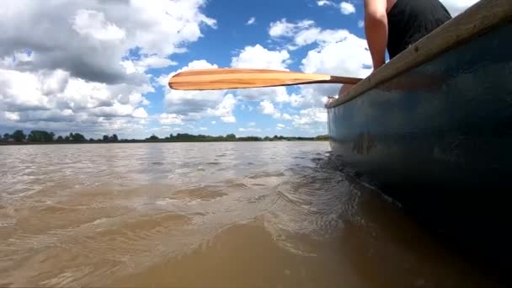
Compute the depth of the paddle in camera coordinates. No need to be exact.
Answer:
About 122cm
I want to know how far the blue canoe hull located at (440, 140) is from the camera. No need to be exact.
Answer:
About 55cm
